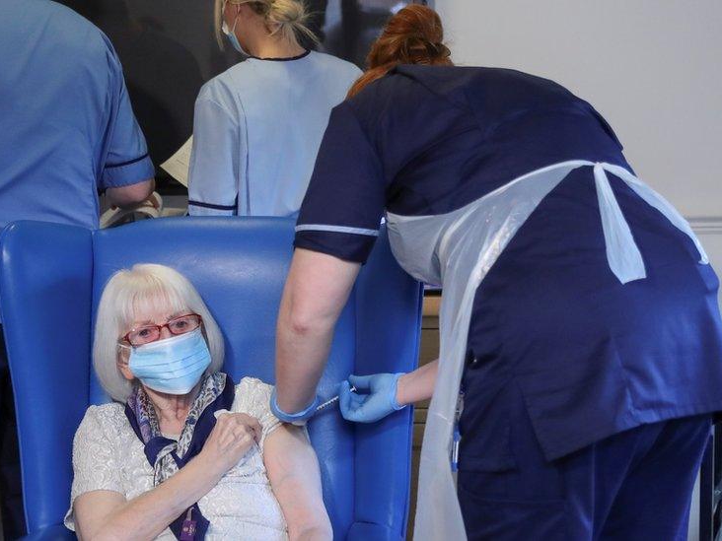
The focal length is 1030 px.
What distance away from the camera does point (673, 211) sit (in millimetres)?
1356

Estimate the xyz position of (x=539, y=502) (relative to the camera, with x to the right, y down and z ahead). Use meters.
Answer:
(0.20, 0.27, 1.19)

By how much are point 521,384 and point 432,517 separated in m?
0.25

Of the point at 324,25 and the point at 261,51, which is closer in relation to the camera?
the point at 261,51

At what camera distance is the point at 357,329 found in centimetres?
169

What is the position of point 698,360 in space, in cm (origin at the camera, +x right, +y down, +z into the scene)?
(41, 11, 126)

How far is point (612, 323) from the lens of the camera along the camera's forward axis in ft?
3.91

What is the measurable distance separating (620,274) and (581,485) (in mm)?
248

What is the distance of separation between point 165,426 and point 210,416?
0.31 ft

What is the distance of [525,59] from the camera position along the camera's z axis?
2752mm

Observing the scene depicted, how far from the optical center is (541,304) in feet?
3.95

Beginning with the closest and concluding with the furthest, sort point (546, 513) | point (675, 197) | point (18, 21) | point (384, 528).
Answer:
point (546, 513), point (384, 528), point (18, 21), point (675, 197)

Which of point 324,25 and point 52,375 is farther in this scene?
point 324,25

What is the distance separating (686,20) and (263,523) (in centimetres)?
181

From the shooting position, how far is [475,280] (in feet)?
4.12

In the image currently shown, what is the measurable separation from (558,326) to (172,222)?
784 millimetres

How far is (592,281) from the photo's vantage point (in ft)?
3.95

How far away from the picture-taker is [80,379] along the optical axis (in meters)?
1.68

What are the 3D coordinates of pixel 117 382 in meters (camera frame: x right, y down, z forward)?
(-0.39, 0.18, 1.67)

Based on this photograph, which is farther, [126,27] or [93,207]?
[126,27]

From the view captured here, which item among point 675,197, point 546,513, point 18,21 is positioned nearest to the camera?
point 546,513

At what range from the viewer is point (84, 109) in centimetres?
196

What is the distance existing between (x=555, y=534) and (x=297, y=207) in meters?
1.18
